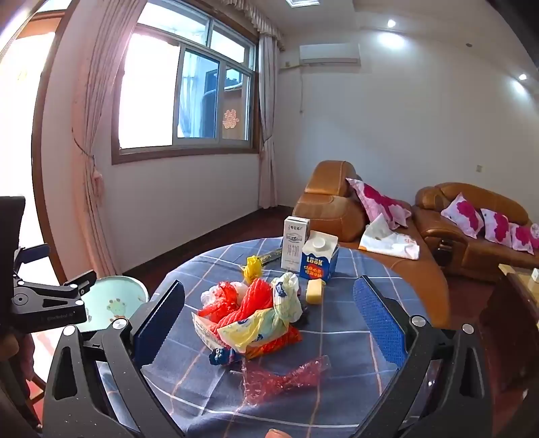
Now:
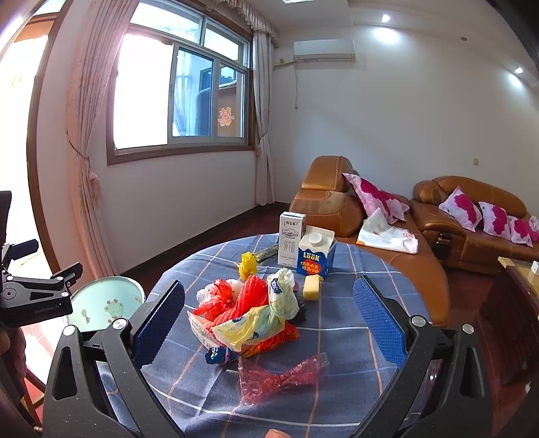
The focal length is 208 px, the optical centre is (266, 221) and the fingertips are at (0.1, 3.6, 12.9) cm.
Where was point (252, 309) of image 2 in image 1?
[257, 311]
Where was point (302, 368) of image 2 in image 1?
[305, 370]
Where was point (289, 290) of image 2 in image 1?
[293, 294]
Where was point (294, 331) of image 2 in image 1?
[296, 334]
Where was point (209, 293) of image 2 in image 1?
[214, 295]
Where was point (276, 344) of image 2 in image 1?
[279, 346]
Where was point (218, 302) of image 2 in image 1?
[223, 304]
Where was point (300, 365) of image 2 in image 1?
[303, 367]
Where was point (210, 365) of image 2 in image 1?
[213, 365]
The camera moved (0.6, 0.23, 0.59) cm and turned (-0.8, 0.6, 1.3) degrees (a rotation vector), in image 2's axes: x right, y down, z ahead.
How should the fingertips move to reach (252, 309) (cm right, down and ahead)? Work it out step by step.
In image 1: (257, 311)
Lens distortion: small
Corrected for the turn = (257, 311) rotated by (0.8, -0.6, -1.3) degrees = (257, 308)
Disparity in x = 257 - 252 = 5 px, too small to triangulate
Estimated depth ≈ 24.4 cm
Right of the camera ≈ -1.8 cm
Down from the camera ≈ 11.0 cm
Offset = (right, down, depth) - fingertips = (-1.8, 11.0, 24.4) - (0.1, 3.6, 12.9) = (-1.9, 7.4, 11.5) cm
Between the fingers? no
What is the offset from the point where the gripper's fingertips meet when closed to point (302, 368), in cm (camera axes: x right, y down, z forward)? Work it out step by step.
In image 1: (305, 370)
Lens distortion: too large to triangulate
Estimated depth ≈ 20.3 cm
Right of the camera ≈ 4.3 cm
Down from the camera ≈ 17.8 cm
Offset = (right, down, depth) - fingertips = (4.3, 17.8, 20.3) - (0.1, 3.6, 12.9) = (4.2, 14.2, 7.4) cm
Between the fingers? no
